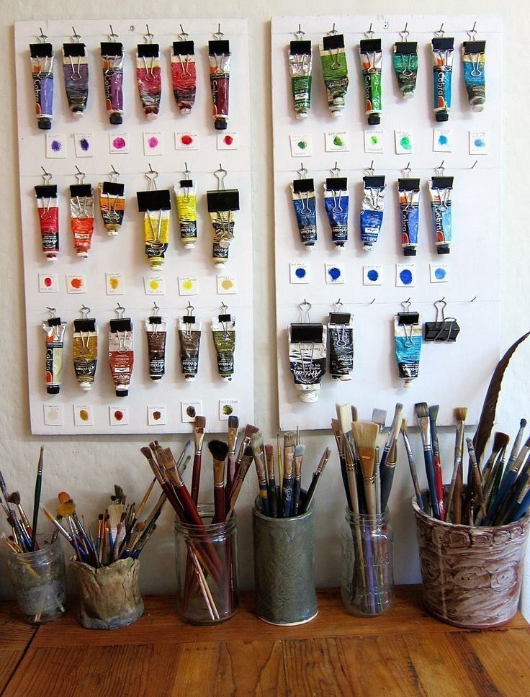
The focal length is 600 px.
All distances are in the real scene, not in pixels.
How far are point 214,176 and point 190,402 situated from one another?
44 cm

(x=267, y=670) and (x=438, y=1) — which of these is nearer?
(x=267, y=670)

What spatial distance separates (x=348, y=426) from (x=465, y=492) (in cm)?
25

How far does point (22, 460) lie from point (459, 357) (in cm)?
89

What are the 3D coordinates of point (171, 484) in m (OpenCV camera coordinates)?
(-0.17, 0.24, 1.07)

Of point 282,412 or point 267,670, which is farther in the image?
point 282,412

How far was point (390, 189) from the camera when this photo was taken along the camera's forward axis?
3.77 ft

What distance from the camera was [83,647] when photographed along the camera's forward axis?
3.38 ft

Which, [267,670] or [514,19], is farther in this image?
[514,19]

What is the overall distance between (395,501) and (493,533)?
0.24 meters

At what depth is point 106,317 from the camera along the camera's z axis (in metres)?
1.17

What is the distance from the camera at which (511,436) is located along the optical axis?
121cm

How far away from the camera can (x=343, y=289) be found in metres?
1.16

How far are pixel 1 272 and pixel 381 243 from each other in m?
0.74

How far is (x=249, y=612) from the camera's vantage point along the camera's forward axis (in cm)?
112

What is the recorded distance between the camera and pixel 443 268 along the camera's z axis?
1167 mm

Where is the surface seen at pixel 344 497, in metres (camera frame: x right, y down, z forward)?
(0.16, 0.30, 1.21)

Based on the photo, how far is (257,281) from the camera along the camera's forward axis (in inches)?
46.1

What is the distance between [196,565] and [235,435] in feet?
0.78

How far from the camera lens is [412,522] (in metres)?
1.23

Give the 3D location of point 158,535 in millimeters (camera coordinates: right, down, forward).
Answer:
(-216, 377, 1213)
